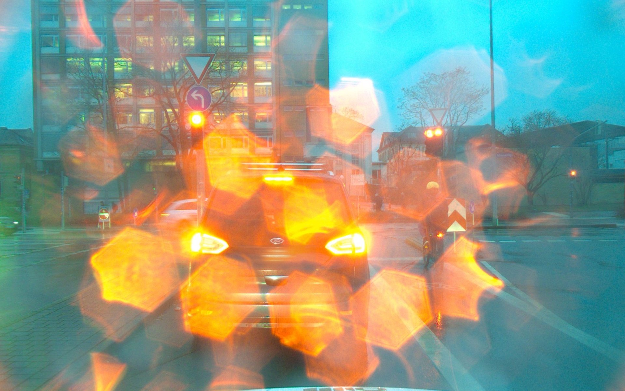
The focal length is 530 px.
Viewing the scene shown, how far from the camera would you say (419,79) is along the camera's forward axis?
492 inches

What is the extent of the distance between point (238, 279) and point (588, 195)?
169 feet

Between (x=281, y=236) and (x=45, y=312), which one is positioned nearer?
(x=281, y=236)

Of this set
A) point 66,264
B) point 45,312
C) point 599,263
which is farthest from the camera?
point 66,264

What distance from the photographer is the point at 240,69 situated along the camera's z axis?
12659mm

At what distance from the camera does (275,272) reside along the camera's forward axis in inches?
183

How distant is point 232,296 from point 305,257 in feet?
2.36

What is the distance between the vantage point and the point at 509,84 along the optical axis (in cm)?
1209

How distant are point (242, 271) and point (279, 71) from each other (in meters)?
8.87

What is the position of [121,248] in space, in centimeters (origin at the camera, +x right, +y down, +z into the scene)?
(-1065, 289, 2856)

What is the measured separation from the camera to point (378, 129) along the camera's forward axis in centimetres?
1585

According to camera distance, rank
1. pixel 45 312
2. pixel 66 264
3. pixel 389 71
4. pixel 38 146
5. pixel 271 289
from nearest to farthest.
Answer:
pixel 271 289
pixel 45 312
pixel 389 71
pixel 66 264
pixel 38 146

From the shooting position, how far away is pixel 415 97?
1560 centimetres

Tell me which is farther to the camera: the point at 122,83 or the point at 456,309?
the point at 122,83

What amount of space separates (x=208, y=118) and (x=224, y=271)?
27.8 feet

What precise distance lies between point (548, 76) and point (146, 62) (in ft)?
30.0

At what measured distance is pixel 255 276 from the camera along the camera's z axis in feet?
15.1

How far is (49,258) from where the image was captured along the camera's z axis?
2707 centimetres

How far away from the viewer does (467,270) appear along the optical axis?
33.7 ft

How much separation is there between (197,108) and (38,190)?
61026 millimetres

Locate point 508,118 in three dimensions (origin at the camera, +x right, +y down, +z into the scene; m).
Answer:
(4.43, -1.62, 12.16)

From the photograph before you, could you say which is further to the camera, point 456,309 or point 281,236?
point 456,309

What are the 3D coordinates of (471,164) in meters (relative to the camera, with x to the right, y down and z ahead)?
(3.63, -0.62, 12.38)
